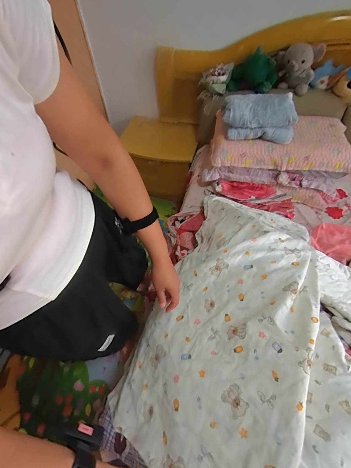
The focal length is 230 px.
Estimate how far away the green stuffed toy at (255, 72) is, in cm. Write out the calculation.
Edges: (231, 75), (278, 75)
Physical size ≈ 26.2 cm
Size in the image = 278 − 231 = 47 px
Distance = focal length × physical size / size in the image = 230 × 26.2 / 47 = 128.2 cm
